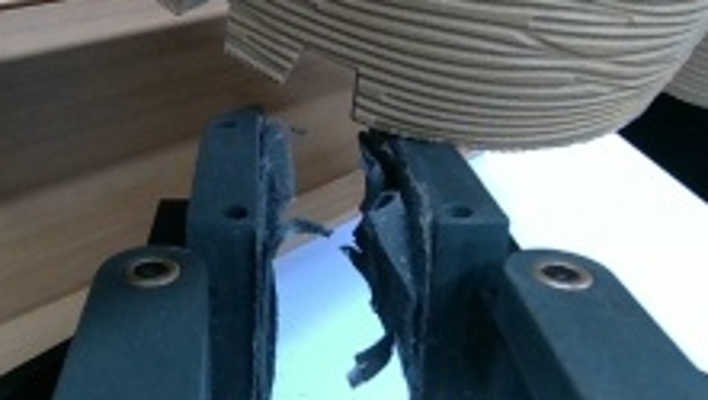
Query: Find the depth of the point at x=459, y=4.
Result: ~7.8 cm.
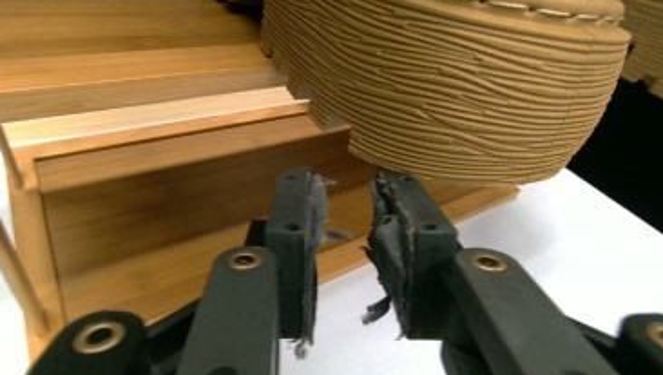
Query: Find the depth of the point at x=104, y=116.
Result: ~39.3 cm.
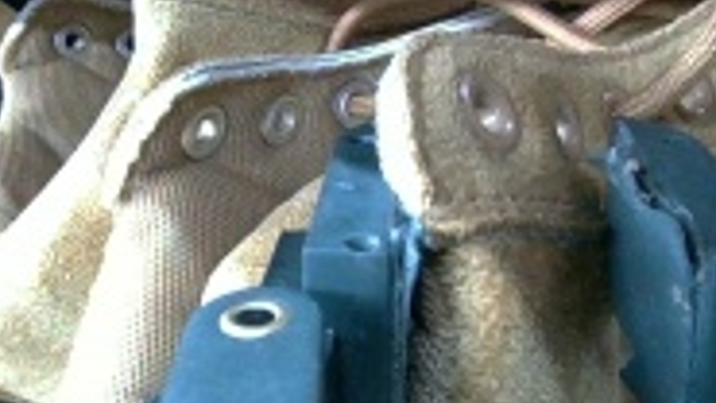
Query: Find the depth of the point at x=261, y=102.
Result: ~12.9 cm.
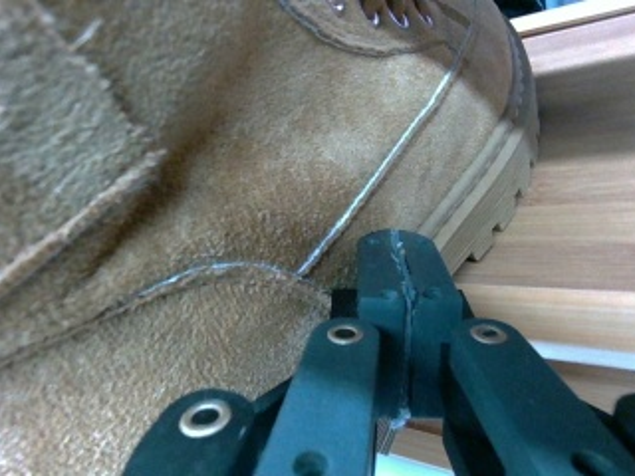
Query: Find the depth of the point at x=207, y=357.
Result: ~9.3 cm.
